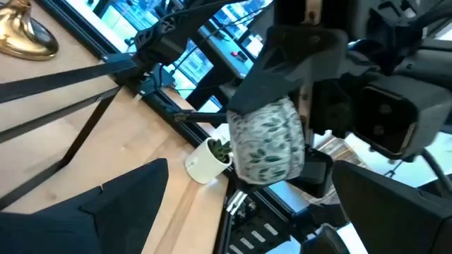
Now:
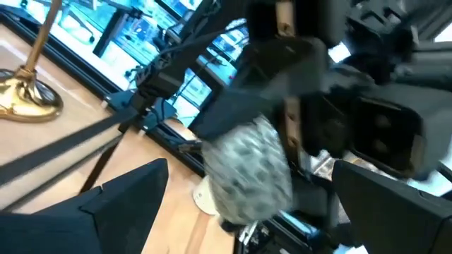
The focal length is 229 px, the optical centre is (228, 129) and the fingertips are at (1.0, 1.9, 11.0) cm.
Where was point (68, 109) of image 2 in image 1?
[64, 53]
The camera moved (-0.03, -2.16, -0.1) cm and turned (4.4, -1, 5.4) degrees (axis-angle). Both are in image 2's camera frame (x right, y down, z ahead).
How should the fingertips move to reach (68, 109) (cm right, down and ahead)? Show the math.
Same point in image 1: (64, 53)
Lens distortion: small
Without the rotation = (64, 53) rotated by (-4.4, 1, -5.4) degrees = (68, 88)
Disparity in y = 88 − 109 = -21 px
Pixels from centre = 88 − 129 = -41 px
Depth = (focal length × move down − pixels from centre × move ahead) ÷ disparity = (229 × (-2.16) − (-41) × (-0.1)) ÷ (-21) = (-494.64 − 4.1) ÷ (-21) = -498.74 ÷ (-21) = 23.7 cm
Right of the camera = (x − centre x) × depth ÷ focal length = (68 − 228) × 23.7 ÷ 229 = -16.6 cm
Down from the camera = (y − centre y) × depth ÷ focal length = (109 − 129) × 23.7 ÷ 229 = -2.1 cm
From the fingertips = (right, down, depth) − fingertips = (-16.6, -2.1, 23.7) − (1.0, 1.9, 11.0) = (-17.6, -4.0, 12.7) cm
Would the fingertips close on that exact spot? no
